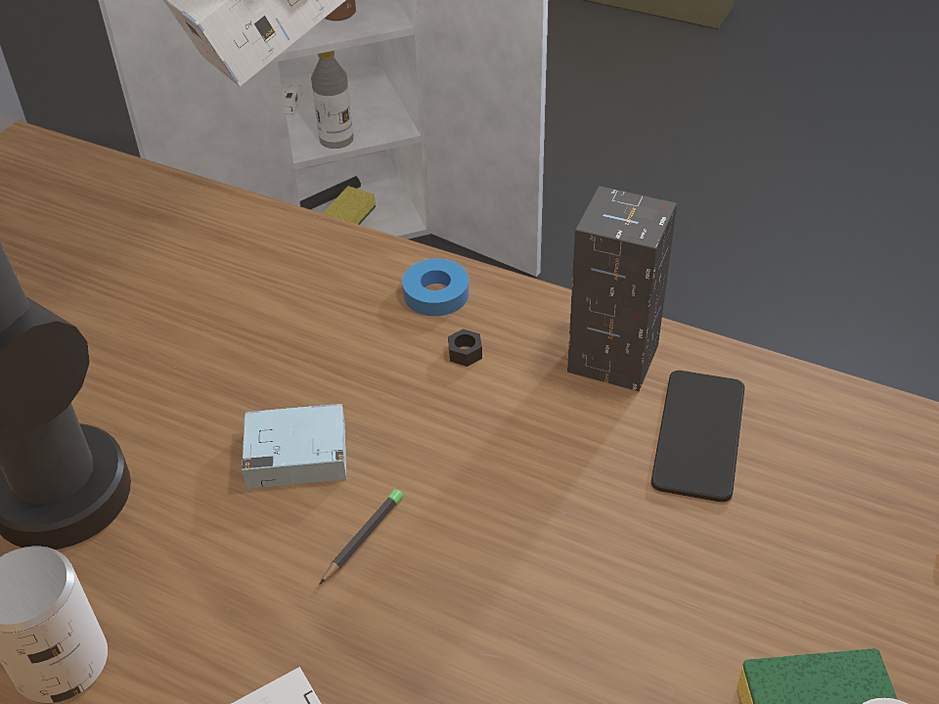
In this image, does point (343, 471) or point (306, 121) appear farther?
point (306, 121)

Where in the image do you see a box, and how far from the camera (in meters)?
(293, 446), 1.037 meters

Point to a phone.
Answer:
[698, 436]

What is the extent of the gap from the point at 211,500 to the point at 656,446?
15.98 inches

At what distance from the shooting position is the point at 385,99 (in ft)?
7.461

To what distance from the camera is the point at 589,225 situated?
1.009m

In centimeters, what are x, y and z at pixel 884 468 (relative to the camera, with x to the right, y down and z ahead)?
(37.3, 10.5, 103.9)

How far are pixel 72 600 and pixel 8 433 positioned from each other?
0.161 m

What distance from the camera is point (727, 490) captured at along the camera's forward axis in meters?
1.015

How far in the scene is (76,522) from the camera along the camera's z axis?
3.210ft

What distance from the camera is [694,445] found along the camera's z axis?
105.2 cm

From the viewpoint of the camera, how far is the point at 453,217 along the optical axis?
7.482ft

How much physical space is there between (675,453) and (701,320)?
1146mm

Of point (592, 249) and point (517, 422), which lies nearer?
point (592, 249)

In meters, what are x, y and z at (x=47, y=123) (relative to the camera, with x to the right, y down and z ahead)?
(-0.974, -0.527, 2.668)

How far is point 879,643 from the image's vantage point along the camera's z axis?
2.999 ft

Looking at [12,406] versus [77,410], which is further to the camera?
[77,410]

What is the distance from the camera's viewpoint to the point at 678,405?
42.82 inches

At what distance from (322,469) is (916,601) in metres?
0.512
